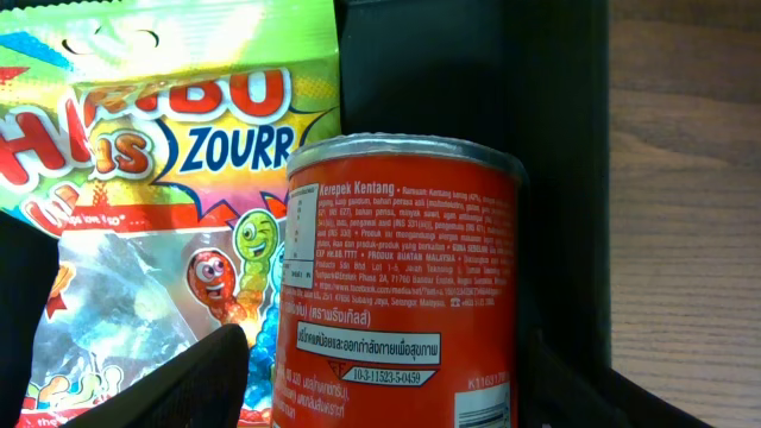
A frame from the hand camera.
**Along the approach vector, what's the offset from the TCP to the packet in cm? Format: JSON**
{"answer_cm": 5.6}

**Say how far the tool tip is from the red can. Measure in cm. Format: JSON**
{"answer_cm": 2.2}

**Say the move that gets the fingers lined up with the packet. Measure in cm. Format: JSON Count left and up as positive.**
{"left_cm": 6.8, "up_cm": 5.4}

